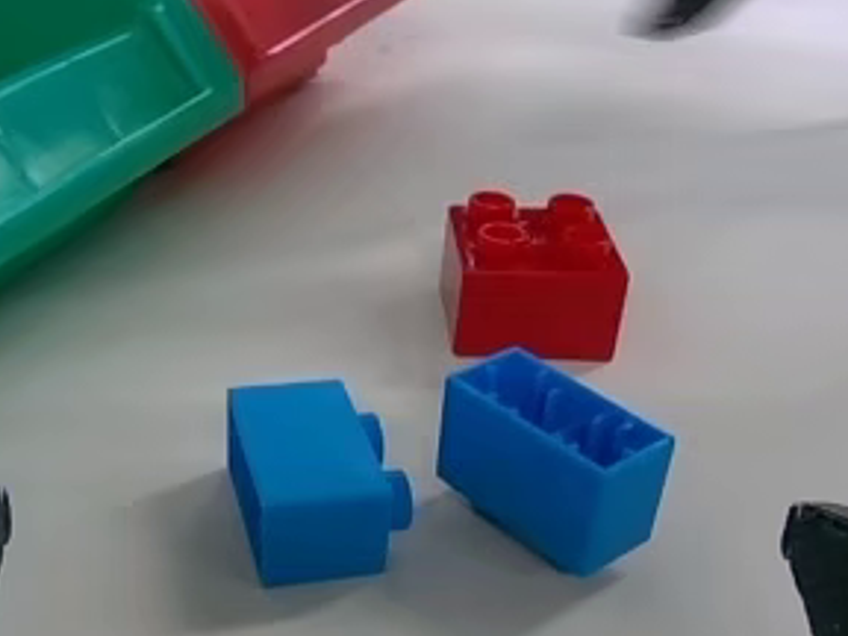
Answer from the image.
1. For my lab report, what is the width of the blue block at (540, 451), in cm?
Around 2.5 cm.
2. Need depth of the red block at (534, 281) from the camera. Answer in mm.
Around 221 mm.
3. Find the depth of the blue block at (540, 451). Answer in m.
Around 0.171 m.
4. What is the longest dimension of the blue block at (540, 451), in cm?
Around 3.7 cm.
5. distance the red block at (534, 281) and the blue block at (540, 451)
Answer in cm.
Around 6.1 cm.
